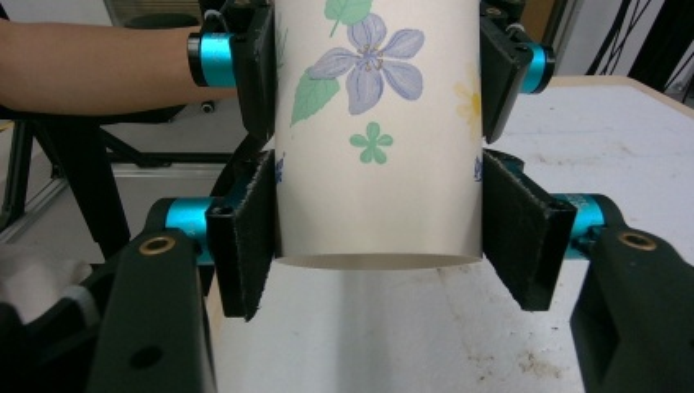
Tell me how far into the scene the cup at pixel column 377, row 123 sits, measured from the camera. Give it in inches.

Approximately 3.0 inches.

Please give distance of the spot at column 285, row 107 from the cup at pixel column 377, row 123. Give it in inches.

Approximately 1.0 inches.

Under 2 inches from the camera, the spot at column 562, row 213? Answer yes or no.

No.

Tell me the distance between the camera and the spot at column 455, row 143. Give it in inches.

Approximately 3.2 inches.

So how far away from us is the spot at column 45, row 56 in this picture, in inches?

Approximately 12.3 inches.

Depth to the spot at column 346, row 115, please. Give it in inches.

Approximately 3.0 inches.

